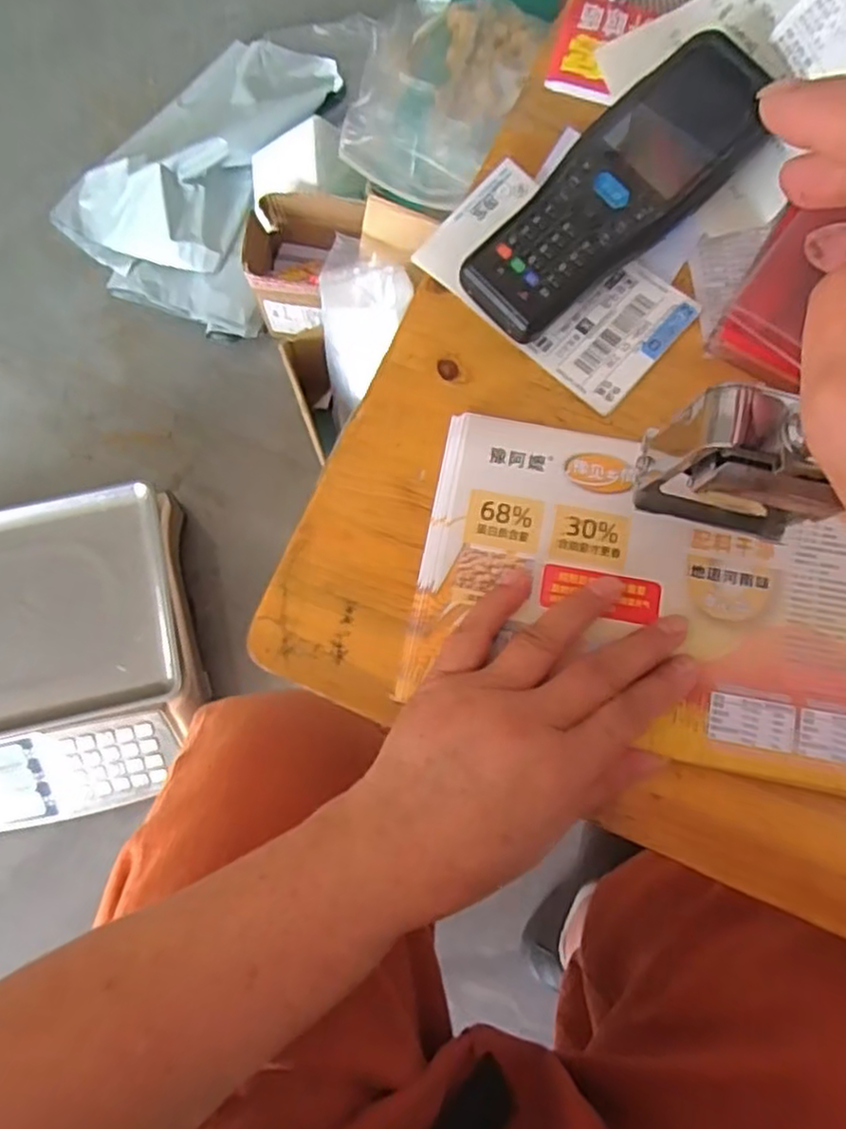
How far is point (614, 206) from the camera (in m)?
0.333
